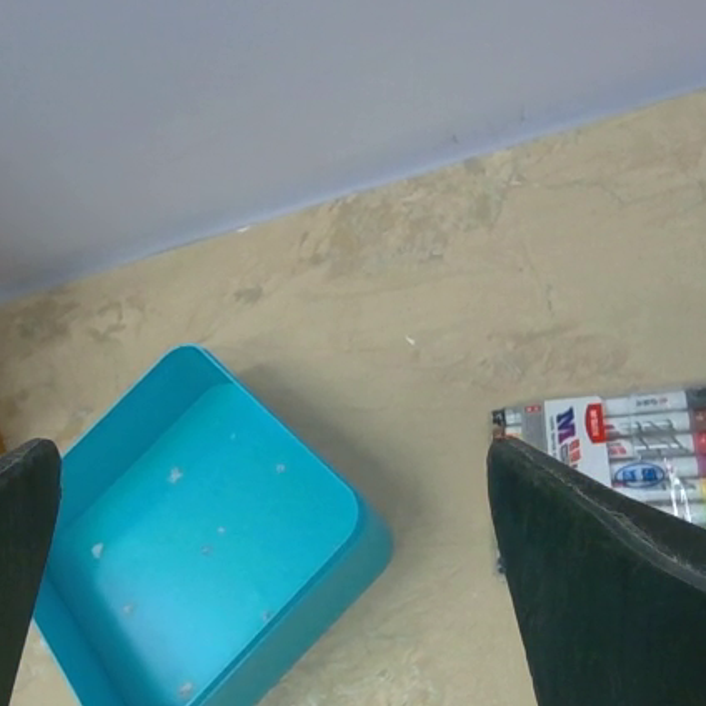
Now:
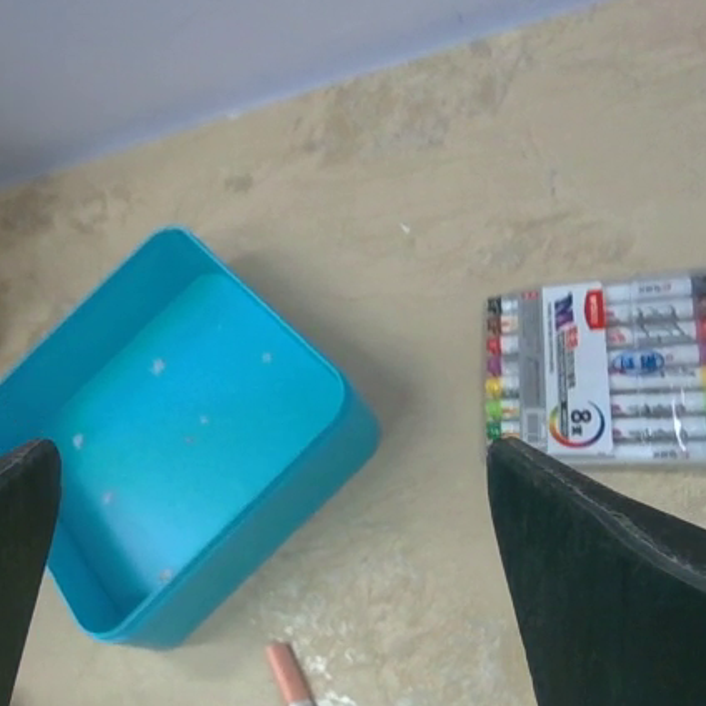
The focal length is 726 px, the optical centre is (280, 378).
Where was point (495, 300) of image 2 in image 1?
[499, 413]
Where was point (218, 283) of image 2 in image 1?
[231, 394]
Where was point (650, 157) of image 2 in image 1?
[639, 272]
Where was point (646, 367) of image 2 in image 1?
[648, 479]
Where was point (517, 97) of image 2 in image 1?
[511, 214]
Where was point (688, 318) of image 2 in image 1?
[685, 431]
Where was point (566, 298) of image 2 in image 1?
[568, 412]
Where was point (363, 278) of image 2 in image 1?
[372, 389]
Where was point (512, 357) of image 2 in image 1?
hidden
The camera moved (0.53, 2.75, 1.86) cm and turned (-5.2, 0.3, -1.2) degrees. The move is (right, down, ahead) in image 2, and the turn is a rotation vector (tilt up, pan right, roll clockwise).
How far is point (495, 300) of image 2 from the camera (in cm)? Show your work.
Match in image 1: (499, 413)
Lens distortion: small
Without the rotation = (499, 413) rotated by (5.2, -0.3, 1.2) degrees = (495, 352)
Shift in y = 352 - 300 = 52 px
Pixels from centre = 352 - 378 = -26 px
Depth = (focal length * move down - pixels from centre * move ahead) / shift = (726 * 2.75 - (-26) * 1.86) / 52 = (1996.5 - (-48.36)) / 52 = 2044.86 / 52 = 39.3 cm
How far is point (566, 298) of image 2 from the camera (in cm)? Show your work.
Match in image 1: (568, 412)
Lens distortion: small
Without the rotation = (568, 412) rotated by (5.2, -0.3, 1.2) degrees = (563, 352)
Shift in y = 352 - 298 = 54 px
Pixels from centre = 352 - 378 = -26 px
Depth = (focal length * move down - pixels from centre * move ahead) / shift = (726 * 2.75 - (-26) * 1.86) / 54 = (1996.5 - (-48.36)) / 54 = 2044.86 / 54 = 37.9 cm
